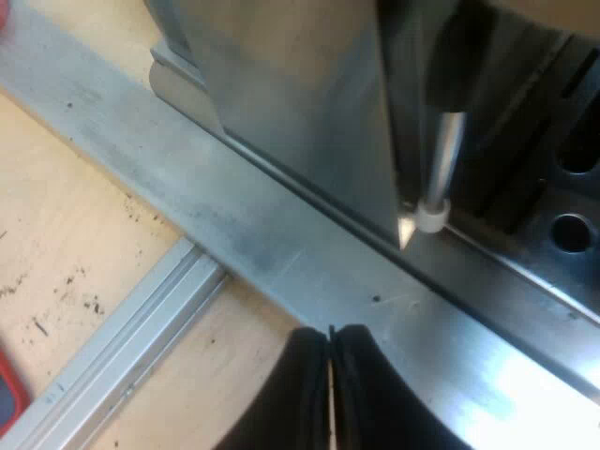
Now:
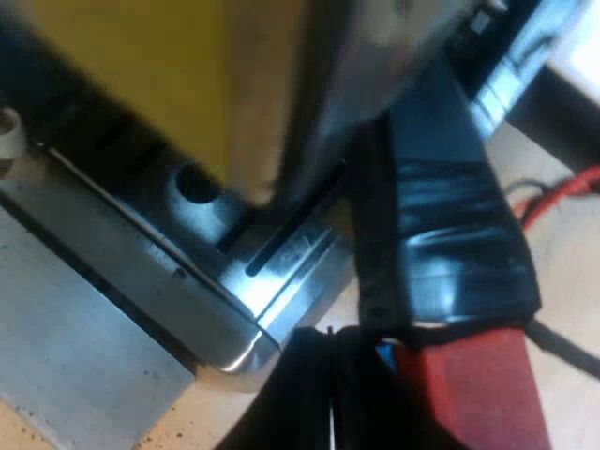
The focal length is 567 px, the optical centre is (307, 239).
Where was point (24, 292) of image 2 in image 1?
[437, 340]
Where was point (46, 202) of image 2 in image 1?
[440, 263]
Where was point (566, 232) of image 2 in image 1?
out of view
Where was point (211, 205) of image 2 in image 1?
[585, 252]
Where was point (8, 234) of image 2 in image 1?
[415, 293]
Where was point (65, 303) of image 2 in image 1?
[472, 348]
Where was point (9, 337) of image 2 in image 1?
[433, 379]
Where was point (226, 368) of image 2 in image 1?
out of view
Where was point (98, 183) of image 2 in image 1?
[482, 243]
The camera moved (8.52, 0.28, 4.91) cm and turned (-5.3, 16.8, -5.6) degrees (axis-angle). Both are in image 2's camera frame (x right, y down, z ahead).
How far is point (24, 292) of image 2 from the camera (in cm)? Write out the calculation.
Same point in image 1: (437, 340)
Lens distortion: small
Corrected for the turn = (437, 340) rotated by (5.3, -16.8, 5.6) degrees = (261, 289)
Disparity in x = 261 - 24 = 237 px
Pixels from centre = 261 - 307 = -46 px
Depth = (focal length · move right - pixels from centre · move ahead) / disparity = (567 · 8.52 - (-46) · 4.91) / 237 = (4830.84 - (-225.86)) / 237 = 5056.7 / 237 = 21.3 cm
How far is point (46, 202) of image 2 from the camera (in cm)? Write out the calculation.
Same point in image 1: (440, 263)
Lens distortion: small
Corrected for the turn = (440, 263) rotated by (5.3, -16.8, 5.6) degrees = (271, 215)
Disparity in x = 271 - 46 = 225 px
Pixels from centre = 271 - 307 = -36 px
Depth = (focal length · move right - pixels from centre · move ahead) / disparity = (567 · 8.52 - (-36) · 4.91) / 225 = (4830.84 - (-176.76)) / 225 = 5007.6 / 225 = 22.3 cm
